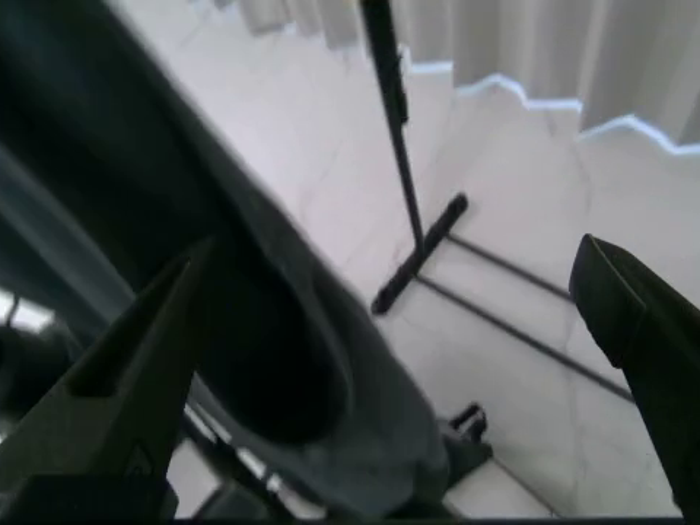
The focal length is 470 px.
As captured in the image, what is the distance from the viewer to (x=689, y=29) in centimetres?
97.8

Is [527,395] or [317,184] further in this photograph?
[317,184]

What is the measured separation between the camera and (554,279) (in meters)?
1.100

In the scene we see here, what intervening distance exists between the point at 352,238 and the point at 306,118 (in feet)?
1.721

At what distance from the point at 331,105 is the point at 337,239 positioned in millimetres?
537

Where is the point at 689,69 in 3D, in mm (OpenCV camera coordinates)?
(775, -442, 1038)

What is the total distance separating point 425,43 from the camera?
1483mm

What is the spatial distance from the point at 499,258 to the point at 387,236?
30.1 cm

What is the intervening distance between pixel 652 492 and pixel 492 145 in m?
0.922

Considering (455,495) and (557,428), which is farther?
(557,428)

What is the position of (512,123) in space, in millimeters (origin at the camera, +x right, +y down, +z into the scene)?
(476, -407, 1357)

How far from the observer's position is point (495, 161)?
4.304 ft

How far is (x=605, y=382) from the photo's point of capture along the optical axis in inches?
37.59

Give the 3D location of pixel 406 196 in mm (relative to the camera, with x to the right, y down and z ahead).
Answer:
(121, -142, 1005)

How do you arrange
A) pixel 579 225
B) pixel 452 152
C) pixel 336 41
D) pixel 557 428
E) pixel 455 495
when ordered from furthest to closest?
pixel 336 41 > pixel 452 152 > pixel 579 225 > pixel 557 428 > pixel 455 495

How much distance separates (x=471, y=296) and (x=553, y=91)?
66.6 centimetres

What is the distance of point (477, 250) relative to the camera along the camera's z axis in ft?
3.877

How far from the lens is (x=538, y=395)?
98.1cm

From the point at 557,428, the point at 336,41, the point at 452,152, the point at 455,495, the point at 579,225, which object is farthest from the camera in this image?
the point at 336,41

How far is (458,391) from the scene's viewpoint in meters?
1.026

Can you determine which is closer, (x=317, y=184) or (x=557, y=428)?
(x=557, y=428)

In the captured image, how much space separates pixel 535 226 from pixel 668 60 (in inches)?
18.81

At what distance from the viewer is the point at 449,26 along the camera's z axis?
1307 millimetres
